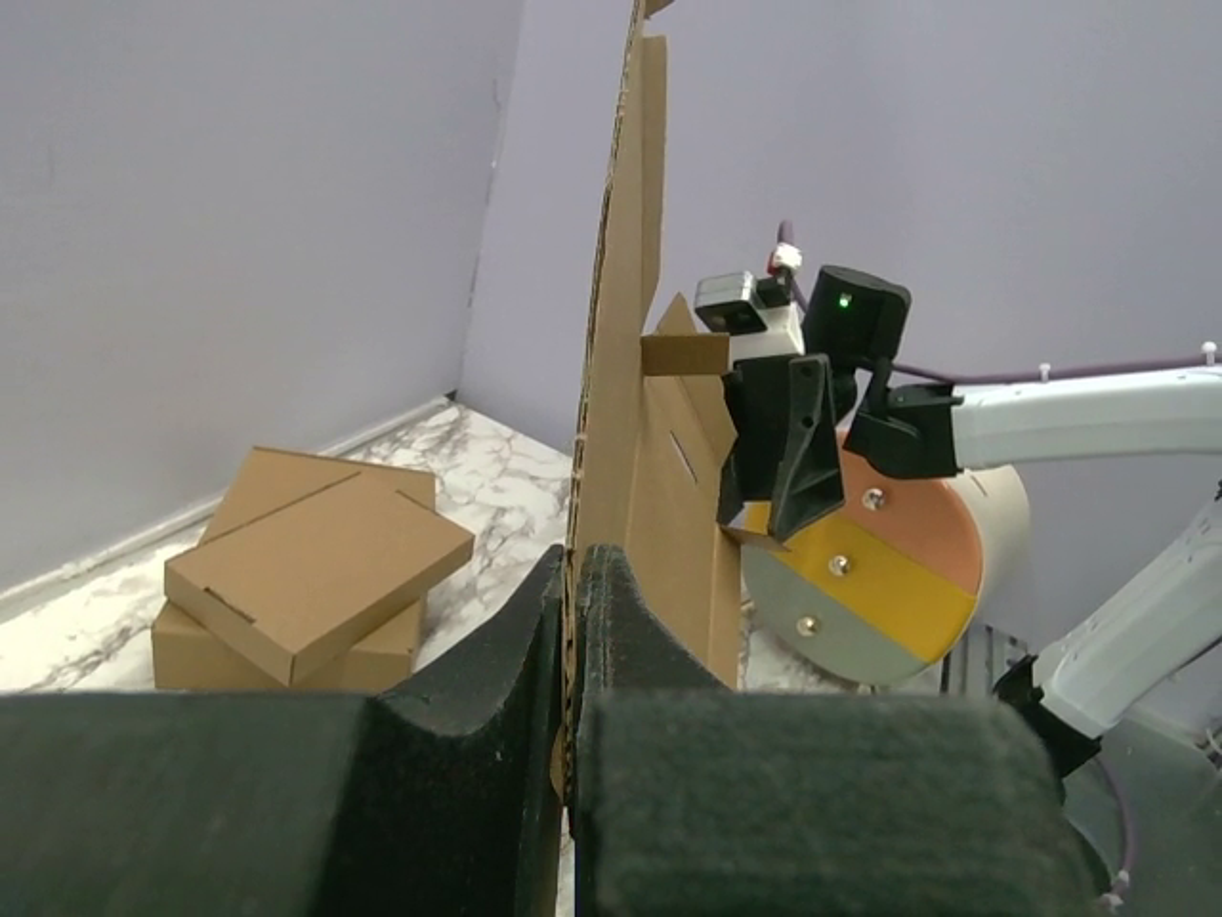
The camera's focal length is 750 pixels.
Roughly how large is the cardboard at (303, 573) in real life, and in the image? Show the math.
True size ≈ 20.0 cm
Edges: (216, 635), (410, 499)
Apparent size = sqrt((410 - 216)^2 + (635 - 499)^2) = 237 px
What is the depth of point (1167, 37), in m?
0.631
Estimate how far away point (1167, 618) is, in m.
0.517
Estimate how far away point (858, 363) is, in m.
0.480
